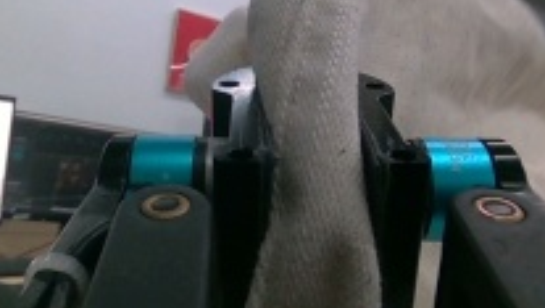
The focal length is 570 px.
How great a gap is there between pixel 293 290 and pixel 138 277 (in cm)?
3.4

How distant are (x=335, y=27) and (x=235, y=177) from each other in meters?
0.040

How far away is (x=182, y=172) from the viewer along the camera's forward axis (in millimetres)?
90

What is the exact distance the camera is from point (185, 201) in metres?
0.078

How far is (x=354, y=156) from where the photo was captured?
95 mm

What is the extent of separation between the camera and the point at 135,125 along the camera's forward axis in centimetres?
319.4

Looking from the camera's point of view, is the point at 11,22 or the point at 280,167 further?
the point at 11,22

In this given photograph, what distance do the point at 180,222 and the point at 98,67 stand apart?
3.113m

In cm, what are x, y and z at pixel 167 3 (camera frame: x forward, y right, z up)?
(320.9, -61.0, 86.7)

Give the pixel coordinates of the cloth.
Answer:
[477,80]

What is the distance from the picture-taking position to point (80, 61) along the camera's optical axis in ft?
9.648

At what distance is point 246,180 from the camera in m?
0.089

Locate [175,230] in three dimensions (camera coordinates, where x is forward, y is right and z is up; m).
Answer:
(0.072, -0.012, -0.009)

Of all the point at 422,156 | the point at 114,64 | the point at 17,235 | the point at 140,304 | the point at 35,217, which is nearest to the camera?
the point at 140,304

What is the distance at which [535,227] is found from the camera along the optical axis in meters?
0.073

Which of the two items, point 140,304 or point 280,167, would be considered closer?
point 140,304

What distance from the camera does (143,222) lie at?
0.074 m
